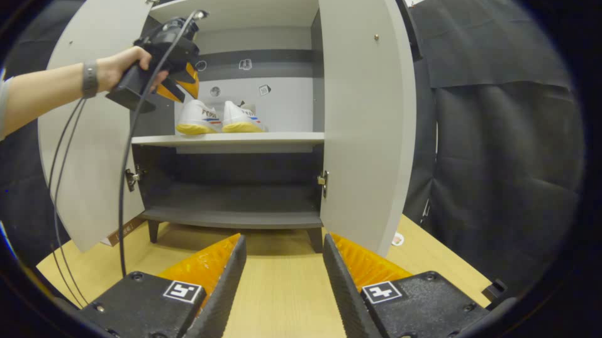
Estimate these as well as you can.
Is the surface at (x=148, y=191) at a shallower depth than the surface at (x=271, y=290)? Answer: No.
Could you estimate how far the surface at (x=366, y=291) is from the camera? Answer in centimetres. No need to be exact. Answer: 7 cm.
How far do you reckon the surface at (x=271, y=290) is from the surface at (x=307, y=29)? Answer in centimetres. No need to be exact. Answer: 87 cm.
